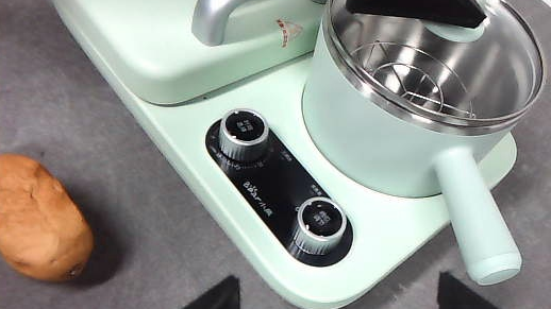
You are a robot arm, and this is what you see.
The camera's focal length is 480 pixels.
1. How far must you still advance to be level with the pot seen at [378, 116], in inches?
About 7.3 in.
2. In which direction and by how much should the end effector translate sideways to align with the pot, in inches?
About 1.0 in to the right.
